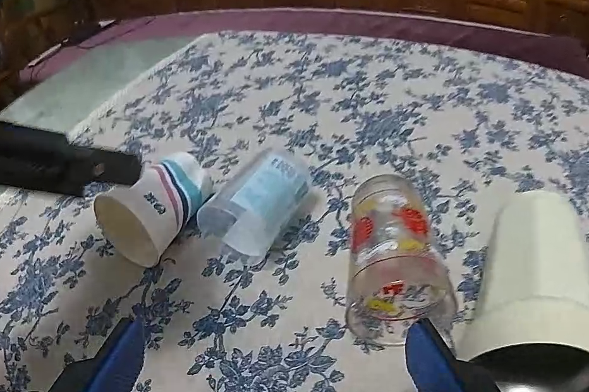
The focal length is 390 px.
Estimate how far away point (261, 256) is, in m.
0.287
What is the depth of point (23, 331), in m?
0.274
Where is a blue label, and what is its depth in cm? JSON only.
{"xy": [255, 208], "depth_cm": 26.7}
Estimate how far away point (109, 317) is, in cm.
27.8
